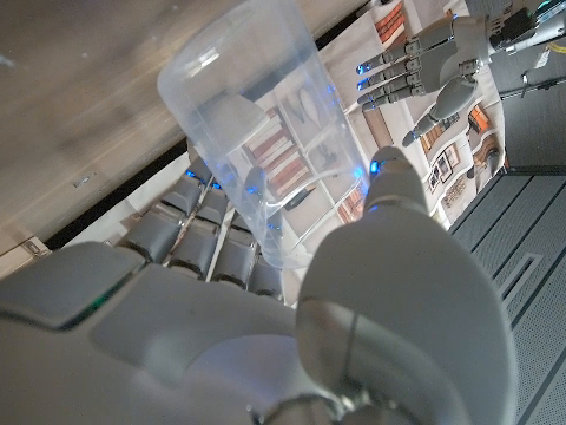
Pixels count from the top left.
Question: Estimate the camera's range to the spot at pixel (471, 116). Answer in cm. Round it. Reply in plain English.
Answer: It's 110 centimeters away.

Question: does the spot at pixel (56, 109) sit further than 5 centimeters away from the lens
Answer: Yes.

Question: Is the spot at pixel (435, 209) less than 250 centimeters away from where the picture was taken?
Answer: Yes.

Question: How far is the spot at pixel (466, 213) from where the picture was taken in cm? Round it. Reply in plain English.
Answer: 213 centimeters, roughly.

Question: Find the depth of the spot at pixel (140, 47). Answer in cm. Round it. Reply in plain English.
Answer: I'd say 9 centimeters.

